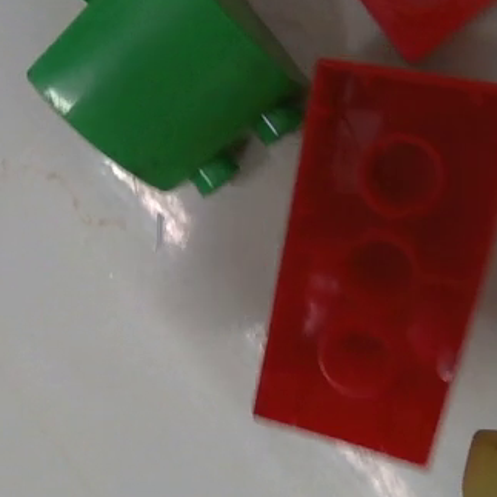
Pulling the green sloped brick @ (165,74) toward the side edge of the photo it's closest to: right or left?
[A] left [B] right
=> [A] left
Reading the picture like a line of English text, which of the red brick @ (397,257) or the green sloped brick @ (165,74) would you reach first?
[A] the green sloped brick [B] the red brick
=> [A] the green sloped brick
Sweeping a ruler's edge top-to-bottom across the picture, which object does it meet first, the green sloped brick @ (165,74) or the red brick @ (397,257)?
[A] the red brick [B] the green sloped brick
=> [B] the green sloped brick
